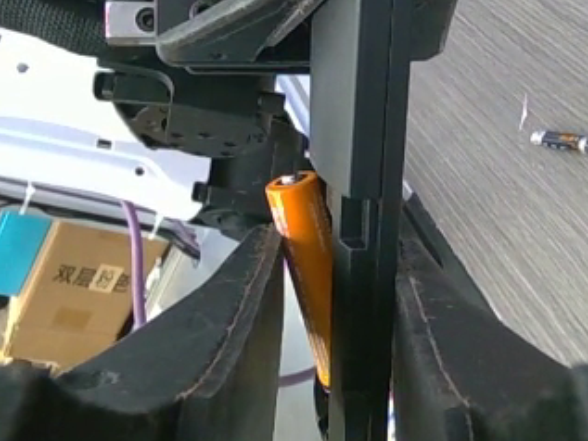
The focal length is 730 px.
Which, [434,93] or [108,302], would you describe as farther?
[108,302]

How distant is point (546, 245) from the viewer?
0.403 metres

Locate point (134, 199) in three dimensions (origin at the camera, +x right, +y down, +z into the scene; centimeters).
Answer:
(-10.1, -1.5, 47.2)

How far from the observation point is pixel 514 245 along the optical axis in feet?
1.397

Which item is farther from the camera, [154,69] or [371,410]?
[154,69]

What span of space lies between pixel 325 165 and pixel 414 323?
43mm

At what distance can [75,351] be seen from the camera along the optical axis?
3.508 ft

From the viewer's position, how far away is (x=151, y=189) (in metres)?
0.466

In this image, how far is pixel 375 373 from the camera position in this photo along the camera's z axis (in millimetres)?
129

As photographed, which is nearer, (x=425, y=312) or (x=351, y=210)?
(x=425, y=312)

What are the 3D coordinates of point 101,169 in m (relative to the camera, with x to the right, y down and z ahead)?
(-0.118, -0.032, 0.457)

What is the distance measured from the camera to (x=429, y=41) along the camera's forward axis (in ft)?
0.471

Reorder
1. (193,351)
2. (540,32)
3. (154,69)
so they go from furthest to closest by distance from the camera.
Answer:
(540,32)
(154,69)
(193,351)

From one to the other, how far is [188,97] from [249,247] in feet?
0.577

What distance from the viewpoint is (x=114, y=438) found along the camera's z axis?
48mm

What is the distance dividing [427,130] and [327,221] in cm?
40.4

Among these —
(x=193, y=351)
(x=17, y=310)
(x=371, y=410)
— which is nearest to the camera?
(x=193, y=351)

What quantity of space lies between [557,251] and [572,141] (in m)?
0.061

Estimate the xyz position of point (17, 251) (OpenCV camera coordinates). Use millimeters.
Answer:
(-352, 37, 965)

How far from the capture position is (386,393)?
129 millimetres

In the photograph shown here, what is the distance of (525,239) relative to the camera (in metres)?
0.419

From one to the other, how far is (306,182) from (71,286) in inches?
35.72
